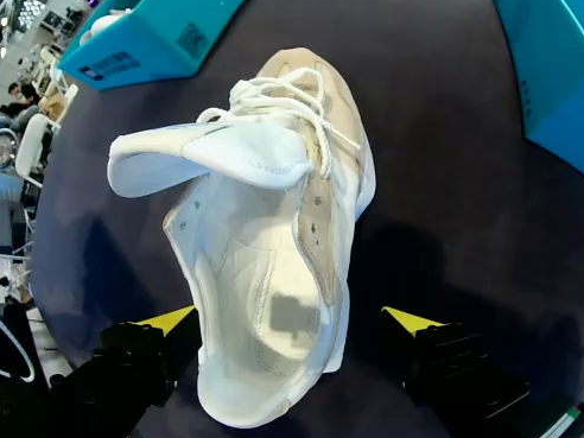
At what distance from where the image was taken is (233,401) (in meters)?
0.10

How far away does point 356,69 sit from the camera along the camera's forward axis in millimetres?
223

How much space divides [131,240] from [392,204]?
1.029 ft

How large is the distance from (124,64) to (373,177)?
0.40 m

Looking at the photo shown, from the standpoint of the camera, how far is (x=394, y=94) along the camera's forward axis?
8.22 inches

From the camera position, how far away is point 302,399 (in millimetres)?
196

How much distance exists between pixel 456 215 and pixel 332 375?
0.18 m

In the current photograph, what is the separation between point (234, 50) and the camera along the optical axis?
27.6 cm

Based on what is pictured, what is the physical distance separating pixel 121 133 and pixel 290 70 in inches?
12.83

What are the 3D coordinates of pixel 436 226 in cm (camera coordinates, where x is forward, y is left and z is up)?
(18.5, -12.1, -0.6)

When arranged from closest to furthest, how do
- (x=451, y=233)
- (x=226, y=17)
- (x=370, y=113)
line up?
1. (x=451, y=233)
2. (x=370, y=113)
3. (x=226, y=17)

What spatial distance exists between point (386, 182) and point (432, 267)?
0.08m

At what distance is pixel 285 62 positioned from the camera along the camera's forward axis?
172mm

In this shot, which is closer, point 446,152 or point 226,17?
point 446,152

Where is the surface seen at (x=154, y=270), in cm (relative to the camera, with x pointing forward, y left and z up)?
(26.4, 16.5, -6.1)

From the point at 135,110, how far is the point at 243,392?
41.4cm

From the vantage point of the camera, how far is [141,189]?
9.0 cm

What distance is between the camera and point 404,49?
0.21 m

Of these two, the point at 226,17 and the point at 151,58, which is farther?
the point at 226,17

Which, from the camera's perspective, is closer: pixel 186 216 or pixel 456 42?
pixel 186 216

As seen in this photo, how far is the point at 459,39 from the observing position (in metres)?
0.19

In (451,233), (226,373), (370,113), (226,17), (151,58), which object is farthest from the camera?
(226,17)

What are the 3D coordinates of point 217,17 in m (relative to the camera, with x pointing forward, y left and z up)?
(0.266, 0.108, 0.296)
